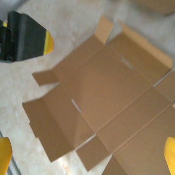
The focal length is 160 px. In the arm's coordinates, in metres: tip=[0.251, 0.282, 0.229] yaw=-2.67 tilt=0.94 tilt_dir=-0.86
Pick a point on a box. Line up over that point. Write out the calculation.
Box: at (111, 84)
Spot straight below the gripper: (125, 155)
Gap right in the image ≈ -0.013 m
Gap up in the image ≈ 0.141 m
Image right, in the arm's axes = (cos(yaw), sin(yaw)) = (cos(-2.67), sin(-2.67)) = (-0.891, -0.454)
Image up, in the arm's axes = (-sin(yaw), cos(yaw)) = (0.454, -0.891)
Move = gap right * image right + gap up * image up = -0.013 * (-0.891, -0.454) + 0.141 * (0.454, -0.891) = (0.076, -0.120) m
Goal = tip + move = (0.251, 0.282) + (0.076, -0.120) = (0.327, 0.162) m
Distance to move = sqrt(0.076^2 + (-0.120)^2) = 0.142 m
Already lined up (within 0.02 m)? 0.142 >= 0.02, so no
